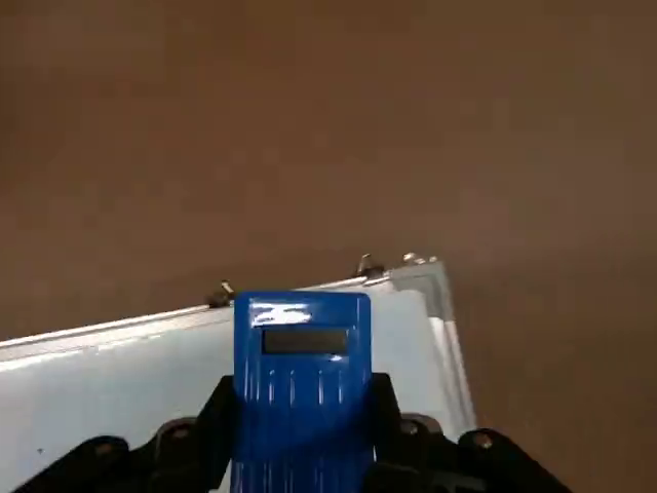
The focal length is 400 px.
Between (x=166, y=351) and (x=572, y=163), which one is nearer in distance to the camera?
(x=166, y=351)

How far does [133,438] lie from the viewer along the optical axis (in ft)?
0.933

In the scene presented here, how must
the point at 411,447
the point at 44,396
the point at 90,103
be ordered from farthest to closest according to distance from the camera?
the point at 90,103 > the point at 44,396 > the point at 411,447

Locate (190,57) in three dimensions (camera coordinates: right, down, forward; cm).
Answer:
(-11.9, -16.3, 33.6)

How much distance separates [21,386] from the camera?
0.930ft

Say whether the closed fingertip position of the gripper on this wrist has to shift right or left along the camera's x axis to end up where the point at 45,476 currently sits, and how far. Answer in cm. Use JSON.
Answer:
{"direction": "left", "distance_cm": 5.6}

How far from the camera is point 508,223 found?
33.0 centimetres

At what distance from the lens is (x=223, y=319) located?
0.976 ft

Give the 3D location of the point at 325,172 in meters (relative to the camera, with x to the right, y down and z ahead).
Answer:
(-0.003, -0.063, 0.328)

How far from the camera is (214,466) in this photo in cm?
11.3

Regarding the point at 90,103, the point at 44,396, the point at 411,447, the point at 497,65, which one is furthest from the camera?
the point at 497,65

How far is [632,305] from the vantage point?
0.325m

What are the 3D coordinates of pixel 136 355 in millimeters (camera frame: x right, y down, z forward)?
(-143, 79, 292)

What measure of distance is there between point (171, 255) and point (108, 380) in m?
0.102

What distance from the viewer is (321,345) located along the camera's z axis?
0.139 m

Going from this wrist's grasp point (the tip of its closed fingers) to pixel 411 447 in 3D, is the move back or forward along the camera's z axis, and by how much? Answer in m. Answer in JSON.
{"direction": "back", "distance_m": 0.058}

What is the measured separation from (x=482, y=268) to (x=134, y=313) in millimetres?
277

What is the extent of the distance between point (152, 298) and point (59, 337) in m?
0.069

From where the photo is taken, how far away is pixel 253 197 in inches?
12.68

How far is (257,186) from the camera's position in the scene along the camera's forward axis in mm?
324

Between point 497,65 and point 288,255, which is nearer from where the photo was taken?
point 288,255

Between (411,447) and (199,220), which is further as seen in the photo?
(199,220)

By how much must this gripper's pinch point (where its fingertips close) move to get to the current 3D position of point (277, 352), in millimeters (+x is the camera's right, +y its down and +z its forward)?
(-10, -18, -17)

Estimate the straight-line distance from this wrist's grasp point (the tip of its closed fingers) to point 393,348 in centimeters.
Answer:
15.8

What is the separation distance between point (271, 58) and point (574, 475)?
0.416 m

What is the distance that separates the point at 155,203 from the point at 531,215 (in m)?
0.309
